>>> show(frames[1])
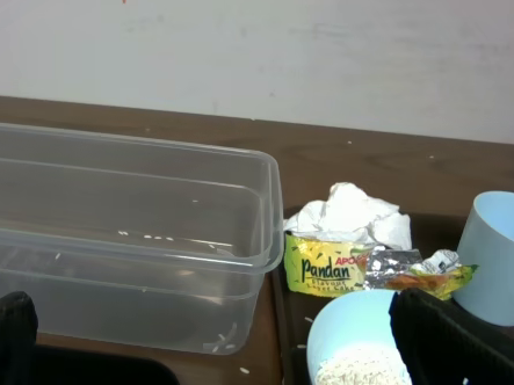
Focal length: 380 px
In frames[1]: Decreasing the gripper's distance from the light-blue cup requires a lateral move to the right.
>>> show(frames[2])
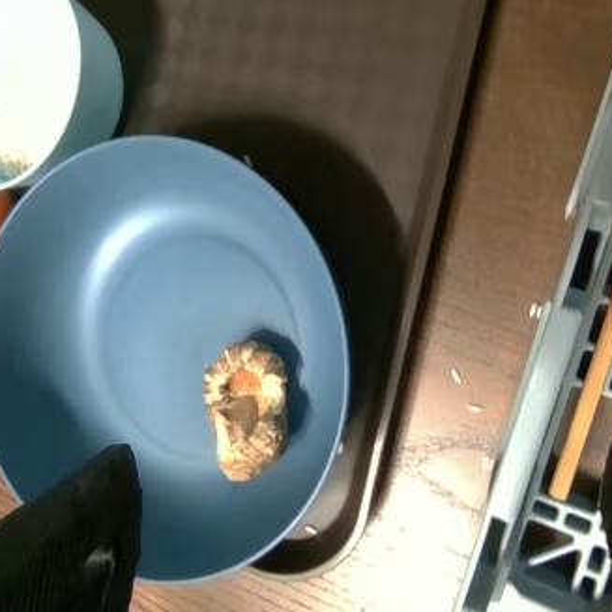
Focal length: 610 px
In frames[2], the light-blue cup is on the left.
